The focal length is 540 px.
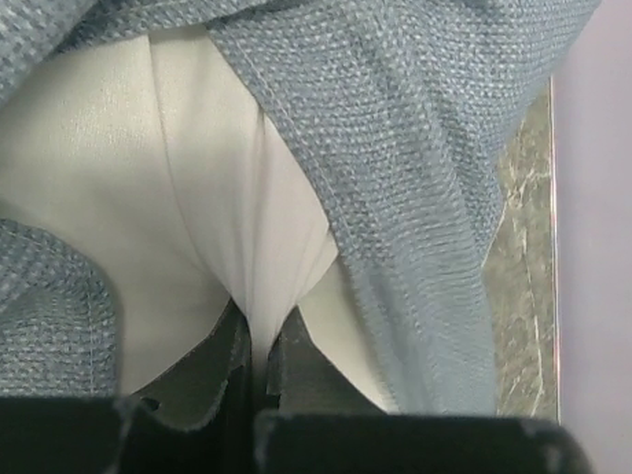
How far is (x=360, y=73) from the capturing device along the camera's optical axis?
0.13 meters

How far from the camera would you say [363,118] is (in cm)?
13.0

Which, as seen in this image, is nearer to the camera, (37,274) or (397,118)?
(37,274)

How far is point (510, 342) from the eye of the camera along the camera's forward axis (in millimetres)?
642

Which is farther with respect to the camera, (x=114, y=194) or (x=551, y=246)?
(x=551, y=246)

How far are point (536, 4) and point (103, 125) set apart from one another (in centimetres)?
11.3

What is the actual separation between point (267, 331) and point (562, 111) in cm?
73.5

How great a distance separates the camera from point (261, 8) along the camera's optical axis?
12.3 centimetres

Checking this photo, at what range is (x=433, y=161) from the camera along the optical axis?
0.14 m

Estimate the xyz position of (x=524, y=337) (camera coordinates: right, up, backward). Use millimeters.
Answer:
(251, -121, -658)

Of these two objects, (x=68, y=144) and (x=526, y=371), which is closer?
(x=68, y=144)

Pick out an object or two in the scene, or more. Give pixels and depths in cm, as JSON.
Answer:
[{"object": "white pillow", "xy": [198, 171], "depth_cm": 12.2}]

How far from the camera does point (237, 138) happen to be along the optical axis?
12.3 centimetres

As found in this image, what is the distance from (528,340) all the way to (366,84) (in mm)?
608

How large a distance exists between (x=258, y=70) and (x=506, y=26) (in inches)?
2.61

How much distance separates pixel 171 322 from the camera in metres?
0.13

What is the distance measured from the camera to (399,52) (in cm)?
12.9

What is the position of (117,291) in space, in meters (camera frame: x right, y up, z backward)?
(-0.047, -0.013, -0.124)
